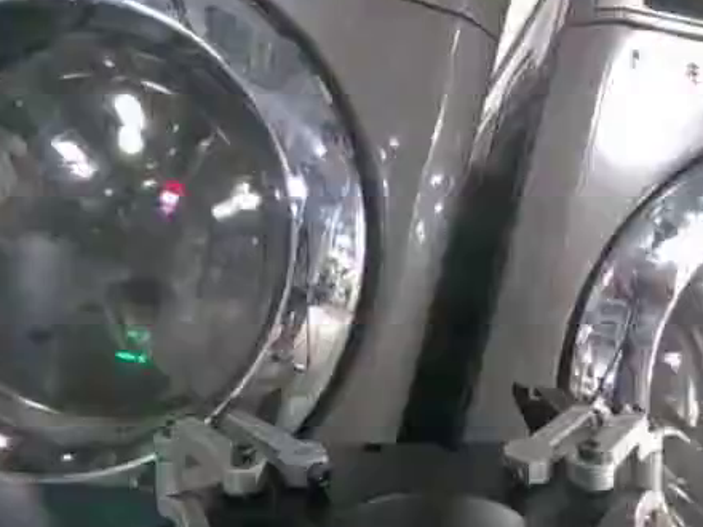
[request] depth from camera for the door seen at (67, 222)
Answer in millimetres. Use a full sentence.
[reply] The door seen at (67, 222) has a depth from the camera of 590 millimetres.
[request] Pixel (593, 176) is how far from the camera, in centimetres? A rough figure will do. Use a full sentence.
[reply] Pixel (593, 176) sits 54 centimetres from the camera.
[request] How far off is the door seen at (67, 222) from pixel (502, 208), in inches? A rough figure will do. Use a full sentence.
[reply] The estimated distance from the door seen at (67, 222) to pixel (502, 208) is 19 inches.
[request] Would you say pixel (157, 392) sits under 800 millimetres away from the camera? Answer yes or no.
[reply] Yes
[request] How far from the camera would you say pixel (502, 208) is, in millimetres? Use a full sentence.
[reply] Pixel (502, 208) is at a depth of 551 millimetres.
